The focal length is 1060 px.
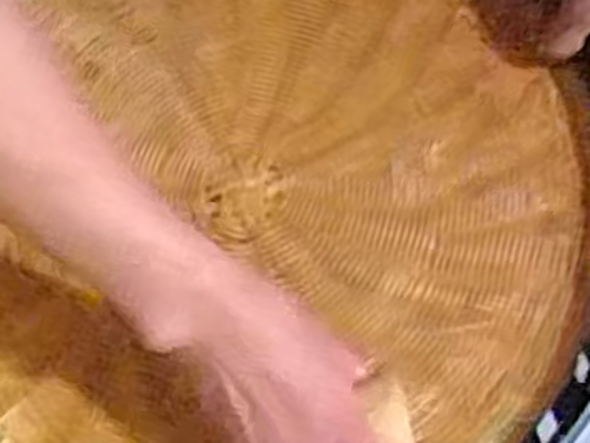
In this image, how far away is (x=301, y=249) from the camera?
0.66 meters

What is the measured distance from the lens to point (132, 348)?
0.65 m

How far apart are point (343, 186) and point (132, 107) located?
5.79 inches

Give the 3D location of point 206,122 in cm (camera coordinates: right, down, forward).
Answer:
(-5.8, -6.4, 68.4)

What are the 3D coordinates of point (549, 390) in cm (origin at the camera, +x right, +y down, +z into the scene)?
(14.5, 9.7, 62.0)

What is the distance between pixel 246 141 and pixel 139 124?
0.07 meters

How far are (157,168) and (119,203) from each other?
200mm

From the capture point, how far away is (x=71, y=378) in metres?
0.64

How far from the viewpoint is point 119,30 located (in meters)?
0.70

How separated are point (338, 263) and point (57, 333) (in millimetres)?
179

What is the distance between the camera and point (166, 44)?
70.1 centimetres

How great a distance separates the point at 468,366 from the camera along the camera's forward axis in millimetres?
629

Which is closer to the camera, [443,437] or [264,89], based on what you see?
[443,437]

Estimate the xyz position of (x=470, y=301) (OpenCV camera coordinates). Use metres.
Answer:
(0.104, 0.048, 0.640)

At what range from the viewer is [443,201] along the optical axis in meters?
0.67

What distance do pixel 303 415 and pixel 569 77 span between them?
0.28m

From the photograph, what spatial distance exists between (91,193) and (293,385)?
145mm

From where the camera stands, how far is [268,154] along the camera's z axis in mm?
677

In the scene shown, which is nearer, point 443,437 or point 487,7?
point 443,437

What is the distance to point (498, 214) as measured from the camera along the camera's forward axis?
657 mm
